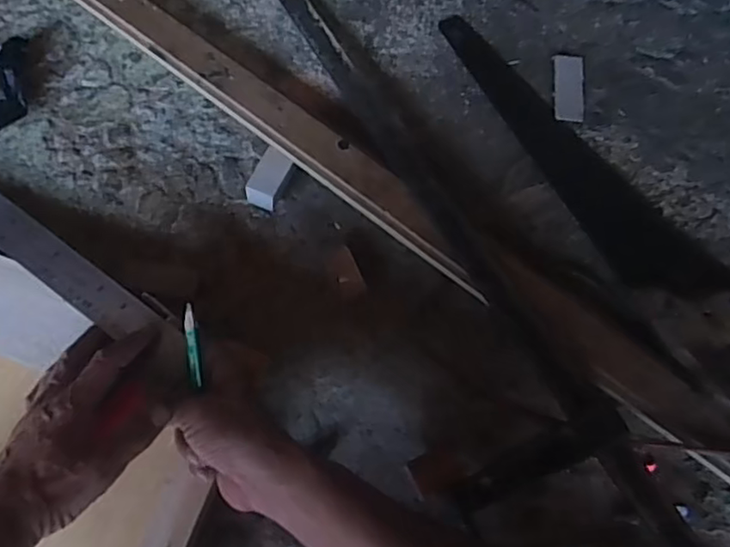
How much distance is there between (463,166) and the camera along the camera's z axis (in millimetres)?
638

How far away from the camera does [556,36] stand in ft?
2.211

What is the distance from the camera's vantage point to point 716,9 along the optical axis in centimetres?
68.7

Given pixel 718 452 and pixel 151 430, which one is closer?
pixel 151 430

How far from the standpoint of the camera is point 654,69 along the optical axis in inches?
25.97

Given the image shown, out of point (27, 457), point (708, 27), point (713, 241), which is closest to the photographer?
point (27, 457)

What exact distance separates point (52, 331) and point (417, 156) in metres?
0.370

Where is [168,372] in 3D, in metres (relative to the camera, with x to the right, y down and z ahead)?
(-0.151, 0.076, 0.474)

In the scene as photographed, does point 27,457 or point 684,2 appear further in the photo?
point 684,2

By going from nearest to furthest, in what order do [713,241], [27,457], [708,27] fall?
[27,457] → [713,241] → [708,27]

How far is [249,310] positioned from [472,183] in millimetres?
263

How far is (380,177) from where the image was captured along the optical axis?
586 millimetres

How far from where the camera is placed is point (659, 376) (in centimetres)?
54.7

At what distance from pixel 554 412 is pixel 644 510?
97mm

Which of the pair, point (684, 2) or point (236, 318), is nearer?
point (236, 318)

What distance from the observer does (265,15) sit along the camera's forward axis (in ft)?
2.233

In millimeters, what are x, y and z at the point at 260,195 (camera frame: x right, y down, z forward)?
(-102, -77, 592)

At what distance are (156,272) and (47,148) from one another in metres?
0.186

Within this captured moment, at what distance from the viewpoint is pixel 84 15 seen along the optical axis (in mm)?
683

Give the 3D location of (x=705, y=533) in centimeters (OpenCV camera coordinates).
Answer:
(30.3, 23.1, 55.6)

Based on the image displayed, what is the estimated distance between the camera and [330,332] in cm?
59.0

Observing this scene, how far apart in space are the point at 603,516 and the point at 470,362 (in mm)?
183

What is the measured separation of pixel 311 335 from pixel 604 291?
28.1 cm
